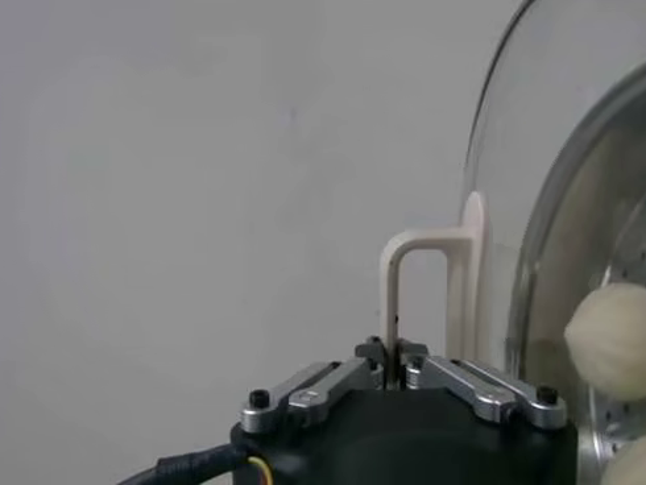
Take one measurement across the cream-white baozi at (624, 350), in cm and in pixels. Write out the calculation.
True size ≈ 7.2 cm
Edges: (600, 289), (643, 397)
Size in pixels = sqrt((643 - 600)^2 + (397 - 289)^2) = 116 px
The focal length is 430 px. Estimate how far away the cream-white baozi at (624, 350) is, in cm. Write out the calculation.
Depth = focal length * true size / size in pixels = 430 * 7.2 / 116 = 26.7 cm
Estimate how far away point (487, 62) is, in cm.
50.9
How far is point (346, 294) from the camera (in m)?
0.555
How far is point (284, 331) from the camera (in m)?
0.564
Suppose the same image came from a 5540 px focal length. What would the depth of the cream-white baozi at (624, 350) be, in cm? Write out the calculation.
Depth = focal length * true size / size in pixels = 5540 * 7.2 / 116 = 343.9 cm
